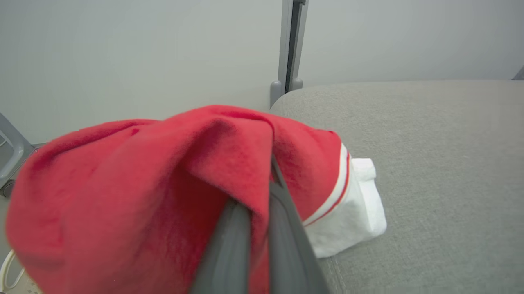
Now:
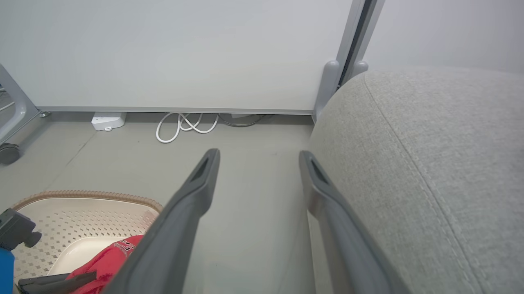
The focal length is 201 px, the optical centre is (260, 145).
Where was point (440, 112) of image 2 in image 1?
[313, 118]
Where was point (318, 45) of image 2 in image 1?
[262, 71]
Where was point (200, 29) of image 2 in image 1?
[170, 69]
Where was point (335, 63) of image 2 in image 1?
[278, 82]
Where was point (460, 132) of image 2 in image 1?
[318, 127]
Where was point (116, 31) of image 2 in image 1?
[102, 76]
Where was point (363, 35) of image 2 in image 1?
[293, 61]
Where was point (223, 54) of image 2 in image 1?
[191, 85]
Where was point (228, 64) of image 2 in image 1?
[195, 92]
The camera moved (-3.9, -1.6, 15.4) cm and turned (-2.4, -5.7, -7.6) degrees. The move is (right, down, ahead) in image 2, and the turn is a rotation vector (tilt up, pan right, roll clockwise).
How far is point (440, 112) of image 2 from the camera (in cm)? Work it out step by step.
Match in image 1: (313, 118)
Lens distortion: too large to triangulate
Estimated depth ~ 18.3 cm
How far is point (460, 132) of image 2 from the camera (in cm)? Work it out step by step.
Match in image 1: (318, 127)
Lens distortion: too large to triangulate
Estimated depth ~ 16.2 cm
